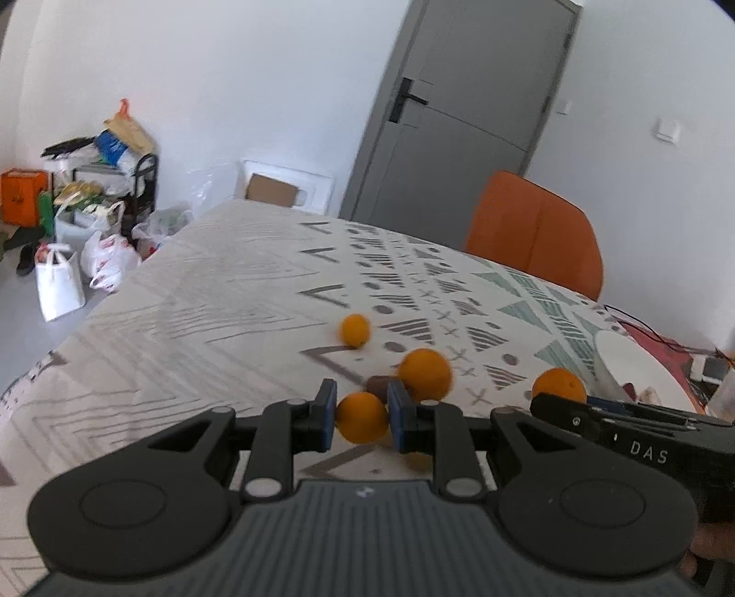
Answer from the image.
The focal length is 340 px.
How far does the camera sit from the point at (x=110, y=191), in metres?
approx. 1.249 m
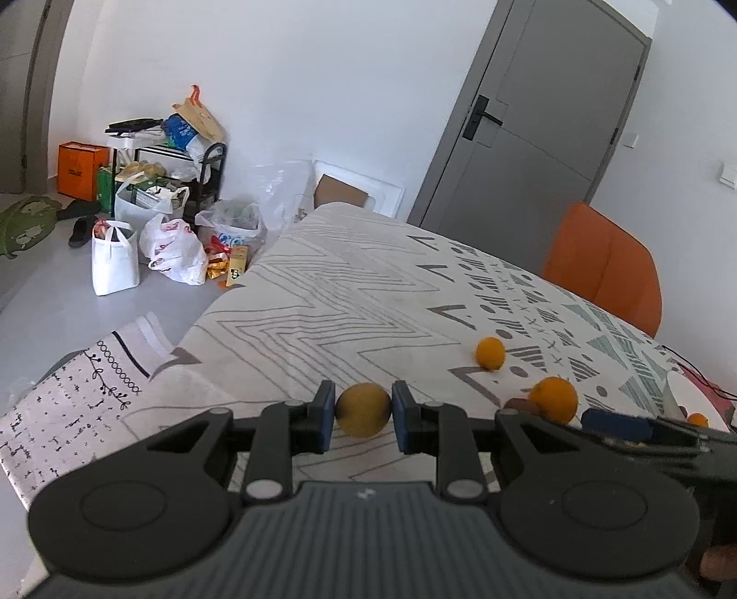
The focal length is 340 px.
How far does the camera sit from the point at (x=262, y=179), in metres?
approx. 1.475 m
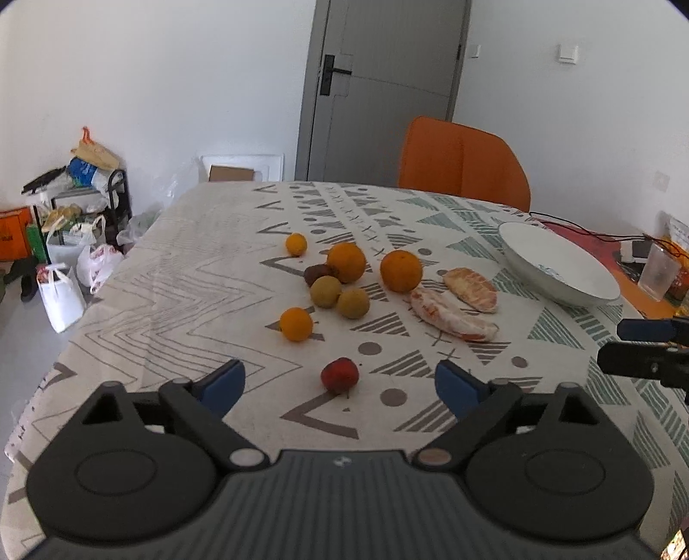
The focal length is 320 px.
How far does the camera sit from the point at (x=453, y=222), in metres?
approx. 0.496 m
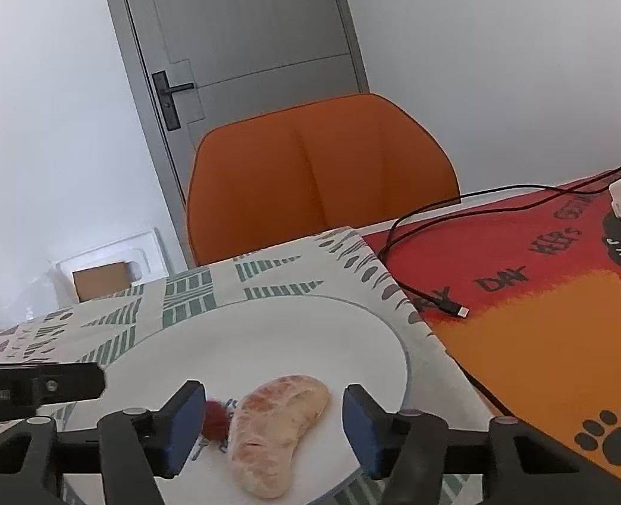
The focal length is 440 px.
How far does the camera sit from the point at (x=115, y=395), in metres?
approx. 0.269 m
